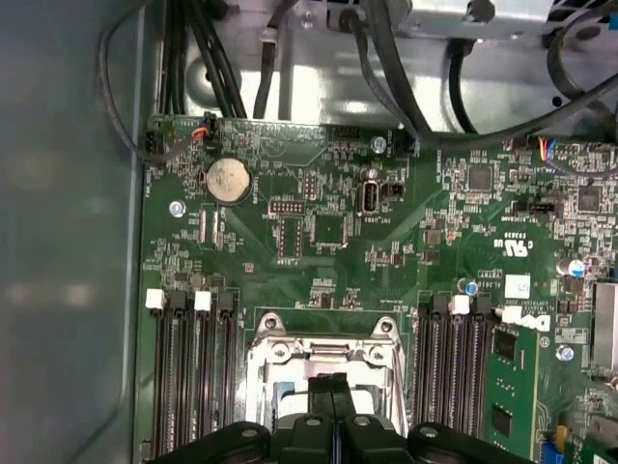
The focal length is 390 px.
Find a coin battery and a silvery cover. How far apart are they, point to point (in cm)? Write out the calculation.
Coin battery: at (229, 179), depth ~ 17.6 cm
Silvery cover: at (324, 352), depth ~ 17.9 cm
Offset across the image ~ 9.1 cm
Depth offset = 17.9 - 17.6 = 0.3 cm
Straight-line distance = sqrt(offset across the image**2 + depth offset**2) = sqrt(9.1**2 + 0.3**2) = 9.1 cm
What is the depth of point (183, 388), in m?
0.18
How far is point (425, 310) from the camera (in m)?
0.19
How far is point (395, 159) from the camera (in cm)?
18.7
